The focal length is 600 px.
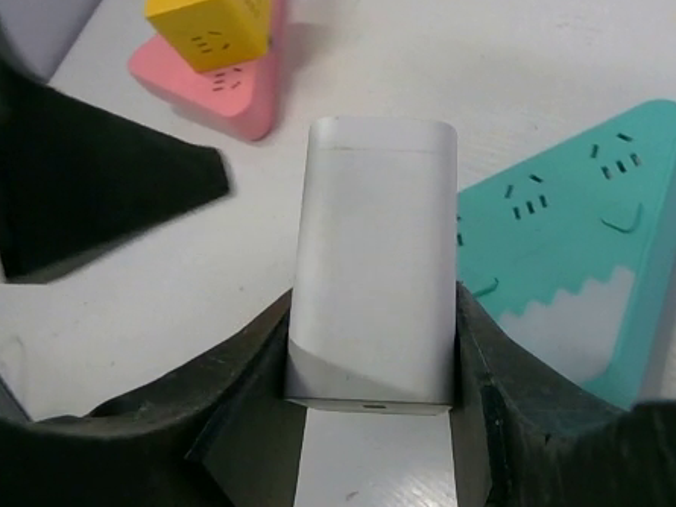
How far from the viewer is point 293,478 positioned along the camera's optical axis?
127 mm

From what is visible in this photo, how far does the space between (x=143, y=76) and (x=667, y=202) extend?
1.252 ft

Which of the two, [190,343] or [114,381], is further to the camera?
[114,381]

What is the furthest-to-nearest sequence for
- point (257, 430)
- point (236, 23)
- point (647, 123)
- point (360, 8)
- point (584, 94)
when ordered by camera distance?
point (360, 8) → point (236, 23) → point (584, 94) → point (647, 123) → point (257, 430)

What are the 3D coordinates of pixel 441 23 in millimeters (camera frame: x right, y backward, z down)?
(66, -373, -148)

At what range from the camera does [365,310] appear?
4.26 inches

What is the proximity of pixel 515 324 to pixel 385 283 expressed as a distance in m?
0.141

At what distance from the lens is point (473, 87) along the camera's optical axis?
1.121 ft

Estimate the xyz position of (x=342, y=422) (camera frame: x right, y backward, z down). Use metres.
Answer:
(0.003, -0.315, 0.088)

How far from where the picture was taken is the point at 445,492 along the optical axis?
272mm

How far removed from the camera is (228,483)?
0.265 ft

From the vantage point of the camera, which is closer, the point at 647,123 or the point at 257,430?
the point at 257,430

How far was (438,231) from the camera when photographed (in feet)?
0.367

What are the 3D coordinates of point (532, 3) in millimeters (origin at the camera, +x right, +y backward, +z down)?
(115, -337, -148)

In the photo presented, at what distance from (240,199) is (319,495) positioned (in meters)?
0.204

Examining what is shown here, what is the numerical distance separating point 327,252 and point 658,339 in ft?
0.631

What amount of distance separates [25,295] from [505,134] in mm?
429

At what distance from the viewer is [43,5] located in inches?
25.29

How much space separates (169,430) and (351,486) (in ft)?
0.836

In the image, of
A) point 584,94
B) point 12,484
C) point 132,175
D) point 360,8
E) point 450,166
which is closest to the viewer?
point 12,484

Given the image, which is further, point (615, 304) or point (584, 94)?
point (584, 94)

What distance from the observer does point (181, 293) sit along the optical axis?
42.2 cm

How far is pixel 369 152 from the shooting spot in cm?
11.6
